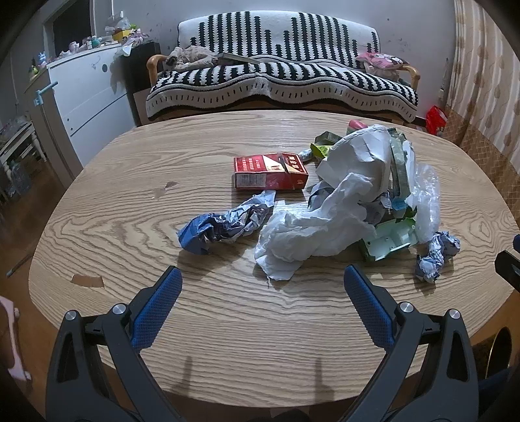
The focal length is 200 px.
Operator: Tell me how long the red carton located at (270,172) is, end to end.
[1] 27 cm
[2] 9 cm
[3] 5 cm
[4] 15 cm
Robot: 2
Operator: Depth to the striped sofa located at (279,81), please.
[1] 48 cm
[2] 83 cm
[3] 144 cm
Robot: 2
Operator: What's nearer the camera in this picture, the blue crumpled paper ball located at (221,227) or the oval wooden table located at (130,227)?
[1] the blue crumpled paper ball
[2] the oval wooden table
Robot: 1
Operator: depth of the red carton located at (270,172)
[1] 24 cm
[2] 47 cm
[3] 92 cm
Robot: 1
